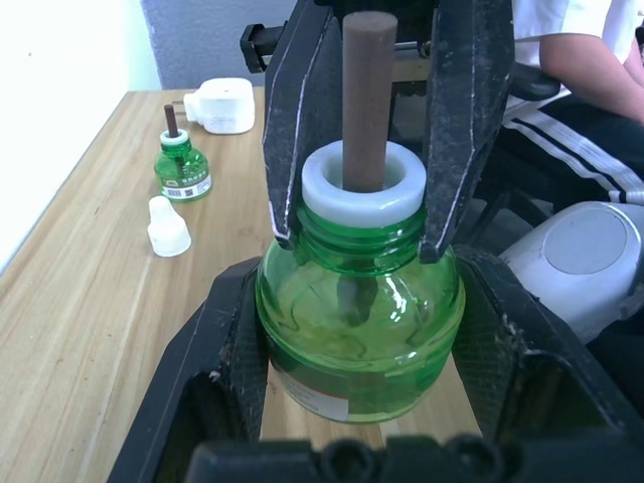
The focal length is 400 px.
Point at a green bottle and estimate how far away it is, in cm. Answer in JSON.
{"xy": [365, 367], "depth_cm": 7.2}
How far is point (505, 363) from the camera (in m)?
0.066
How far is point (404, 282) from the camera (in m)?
0.070
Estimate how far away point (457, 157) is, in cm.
6.7
